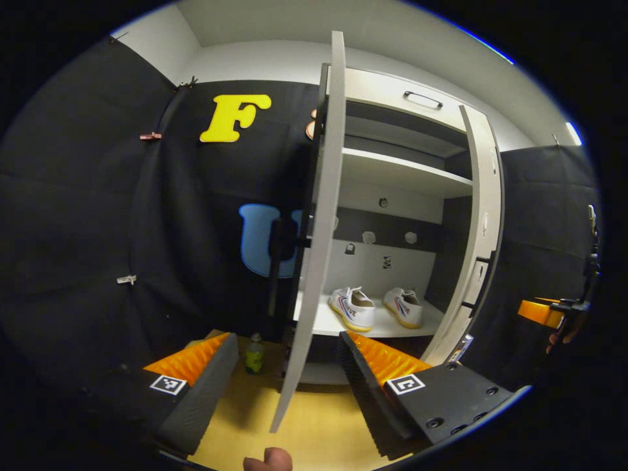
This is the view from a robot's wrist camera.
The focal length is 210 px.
### Depth reading at the surface at (406, 197) (mm)?
It's 696mm away.

### Depth reading at the surface at (352, 380) (mm)?
It's 95mm away.

### Depth reading at the shoe cabinet at (392, 170) (mm)?
It's 515mm away.

### Depth reading at the surface at (424, 152) (mm)?
It's 670mm away.

### Depth reading at the surface at (394, 131) (mm)?
It's 569mm away.

### Depth reading at the surface at (208, 294) (mm)?
It's 791mm away.

